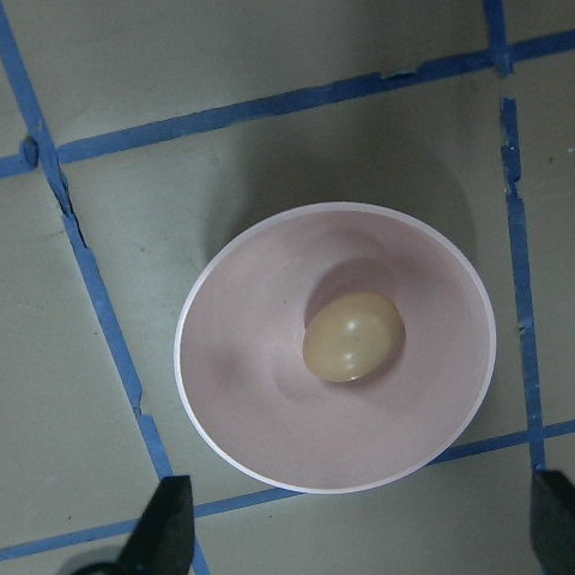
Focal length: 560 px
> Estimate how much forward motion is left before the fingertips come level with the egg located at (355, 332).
133 mm in the pointing direction.
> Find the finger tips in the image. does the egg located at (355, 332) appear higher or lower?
The egg located at (355, 332) is higher in the image.
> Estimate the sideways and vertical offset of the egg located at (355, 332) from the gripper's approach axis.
Go 8 mm to the right and 20 mm up.
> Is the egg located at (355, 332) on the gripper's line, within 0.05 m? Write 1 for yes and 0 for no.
1
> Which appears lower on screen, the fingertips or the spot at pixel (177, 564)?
In the 2D image, the spot at pixel (177, 564) appears lower than the fingertips.
